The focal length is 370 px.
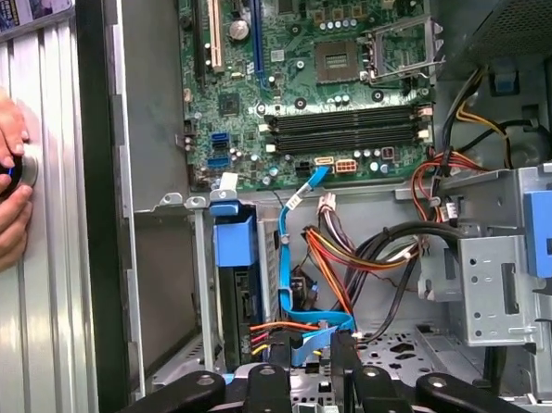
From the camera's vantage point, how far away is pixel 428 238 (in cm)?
30.5

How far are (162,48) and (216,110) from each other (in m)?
0.075

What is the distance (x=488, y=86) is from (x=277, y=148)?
21.4cm

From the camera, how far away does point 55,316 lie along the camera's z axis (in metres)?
0.419

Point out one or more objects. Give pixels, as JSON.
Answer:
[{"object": "flat light-blue data cable", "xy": [287, 259]}]

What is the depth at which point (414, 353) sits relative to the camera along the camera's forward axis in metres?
0.302

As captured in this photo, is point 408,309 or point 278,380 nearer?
point 278,380

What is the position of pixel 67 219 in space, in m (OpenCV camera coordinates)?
(-0.238, 0.015, 0.420)

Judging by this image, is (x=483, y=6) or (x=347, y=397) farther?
(x=483, y=6)

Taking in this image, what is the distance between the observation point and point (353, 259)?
292 millimetres

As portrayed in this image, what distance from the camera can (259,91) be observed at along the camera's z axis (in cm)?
37.2

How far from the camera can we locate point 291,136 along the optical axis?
0.360 meters

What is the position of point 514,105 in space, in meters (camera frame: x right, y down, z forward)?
(0.229, -0.098, 0.345)

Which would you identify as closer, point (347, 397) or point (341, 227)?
point (347, 397)

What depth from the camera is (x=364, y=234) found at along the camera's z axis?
1.198 feet

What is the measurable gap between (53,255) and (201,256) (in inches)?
11.04

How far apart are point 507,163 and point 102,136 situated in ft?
1.057

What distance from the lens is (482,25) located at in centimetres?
25.1
